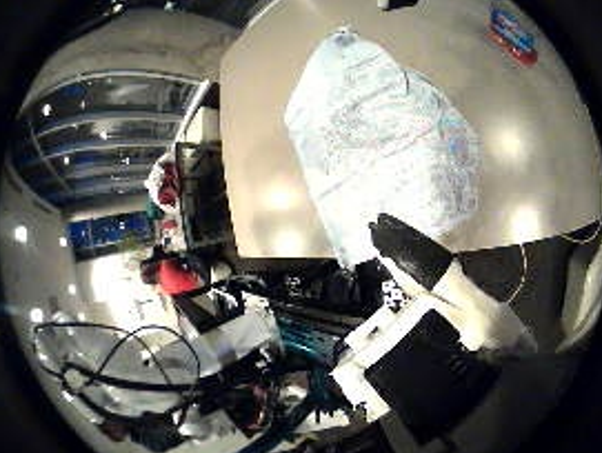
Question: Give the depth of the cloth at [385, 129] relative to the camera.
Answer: 21.7 cm

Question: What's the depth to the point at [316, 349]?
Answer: 32.3 cm

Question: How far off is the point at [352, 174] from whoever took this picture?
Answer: 27.9 cm

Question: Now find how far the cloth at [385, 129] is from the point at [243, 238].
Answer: 50.1 cm

